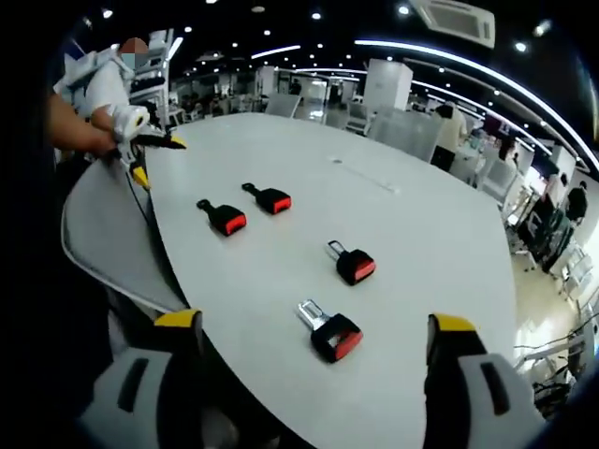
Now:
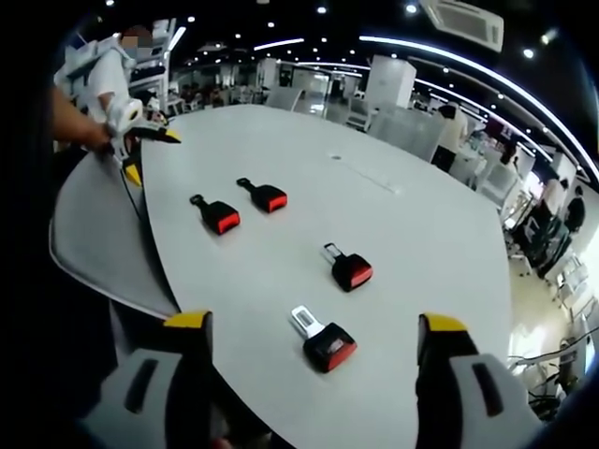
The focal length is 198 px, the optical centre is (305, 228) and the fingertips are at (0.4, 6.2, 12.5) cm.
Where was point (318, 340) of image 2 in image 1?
[325, 331]
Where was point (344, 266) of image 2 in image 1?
[348, 261]
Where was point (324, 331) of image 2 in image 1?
[330, 322]
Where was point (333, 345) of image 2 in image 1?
[340, 335]
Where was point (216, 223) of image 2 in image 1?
[224, 225]
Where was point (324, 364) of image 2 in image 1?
[331, 354]
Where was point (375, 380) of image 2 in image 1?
[383, 369]
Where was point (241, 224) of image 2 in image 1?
[247, 225]
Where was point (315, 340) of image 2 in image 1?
[322, 331]
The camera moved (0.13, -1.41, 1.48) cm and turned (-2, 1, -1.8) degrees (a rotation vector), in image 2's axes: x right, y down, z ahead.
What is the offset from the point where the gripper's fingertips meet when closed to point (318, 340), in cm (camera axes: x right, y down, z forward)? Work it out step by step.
Match in image 1: (325, 331)
Lens distortion: too large to triangulate
Depth ≈ 19.6 cm
Right of the camera ≈ 1.4 cm
Down from the camera ≈ 12.6 cm
Offset = (right, down, depth) - fingertips = (1.4, 12.6, 19.6) - (0.4, 6.2, 12.5) = (1.0, 6.4, 7.1) cm
If I closed now, would that point be between the fingertips? no
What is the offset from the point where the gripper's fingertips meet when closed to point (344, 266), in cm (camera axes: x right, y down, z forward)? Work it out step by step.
Match in image 1: (348, 261)
Lens distortion: small
Without the rotation = (348, 261) rotated by (2, -1, 1.8) degrees = (343, 255)
Disparity in y = 255 - 266 = -11 px
Pixels from centre = 255 - 228 = 27 px
Depth = (focal length · move down - pixels from centre · move ahead) / disparity = (198 · (-1.41) - 27 · 1.48) / (-11) = (-279.18 - 39.96) / (-11) = -319.14 / (-11) = 29.0 cm
Right of the camera ≈ 5.9 cm
Down from the camera ≈ 5.7 cm
Offset = (right, down, depth) - fingertips = (5.9, 5.7, 29.0) - (0.4, 6.2, 12.5) = (5.5, -0.5, 16.5) cm
If I closed now, would that point be between the fingertips? no
